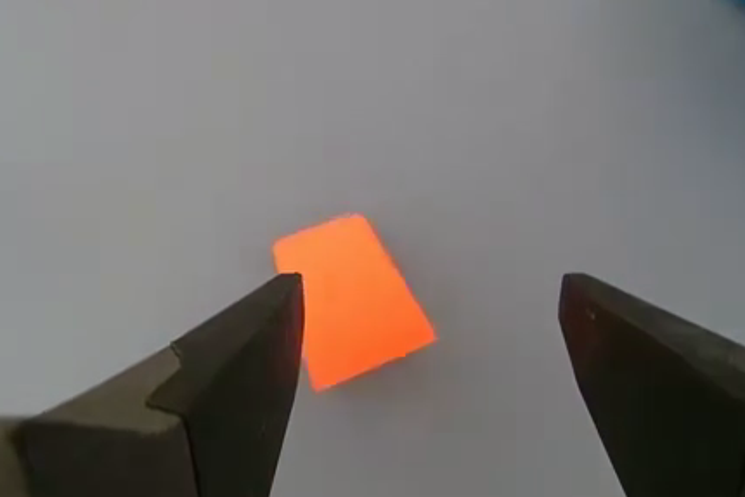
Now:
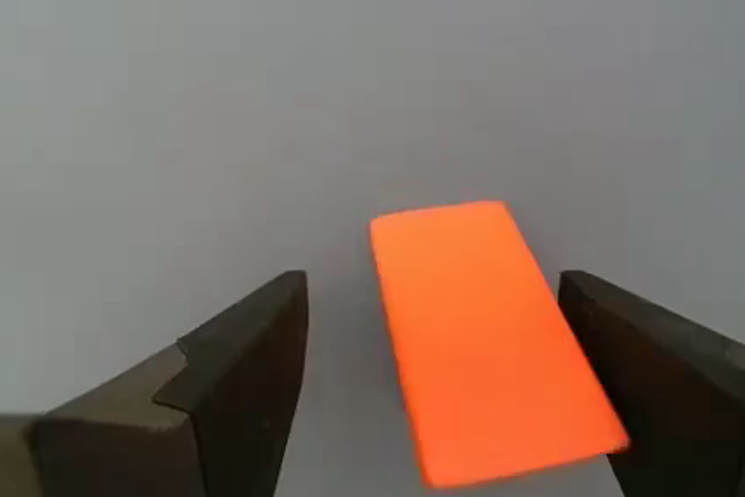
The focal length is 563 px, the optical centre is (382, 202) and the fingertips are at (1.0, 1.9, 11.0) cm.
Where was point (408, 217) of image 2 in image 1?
[300, 237]
